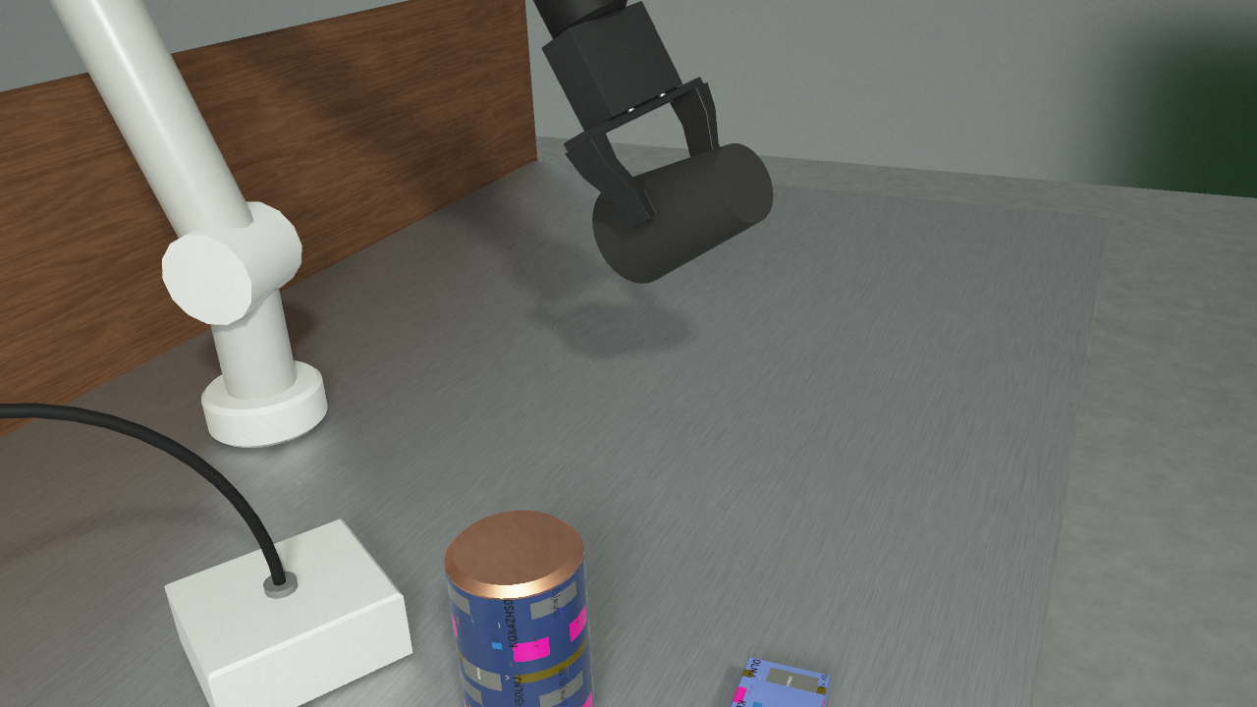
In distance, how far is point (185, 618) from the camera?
56.1cm

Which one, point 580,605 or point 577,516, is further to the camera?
point 577,516

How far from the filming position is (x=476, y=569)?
46.8 centimetres

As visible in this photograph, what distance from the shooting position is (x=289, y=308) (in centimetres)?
106.4

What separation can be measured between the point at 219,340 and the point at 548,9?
366mm

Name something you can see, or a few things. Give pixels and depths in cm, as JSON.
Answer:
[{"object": "cup", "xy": [685, 212], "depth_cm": 66.0}]

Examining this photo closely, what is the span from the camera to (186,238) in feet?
2.432

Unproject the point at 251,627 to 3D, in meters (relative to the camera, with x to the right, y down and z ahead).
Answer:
(-0.203, 0.148, 0.552)

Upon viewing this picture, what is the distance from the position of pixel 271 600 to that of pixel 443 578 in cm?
11.7

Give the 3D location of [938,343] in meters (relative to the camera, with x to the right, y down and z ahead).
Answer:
(0.284, -0.009, 0.936)

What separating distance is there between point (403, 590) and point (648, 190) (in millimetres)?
304

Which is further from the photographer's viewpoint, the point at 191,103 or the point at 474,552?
the point at 191,103

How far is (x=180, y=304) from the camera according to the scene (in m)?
0.768

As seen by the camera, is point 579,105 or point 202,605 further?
point 579,105

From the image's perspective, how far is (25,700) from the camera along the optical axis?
22.53 inches

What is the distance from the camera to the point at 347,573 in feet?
1.938

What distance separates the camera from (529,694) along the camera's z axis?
1.578 feet

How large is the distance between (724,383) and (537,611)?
44.6cm
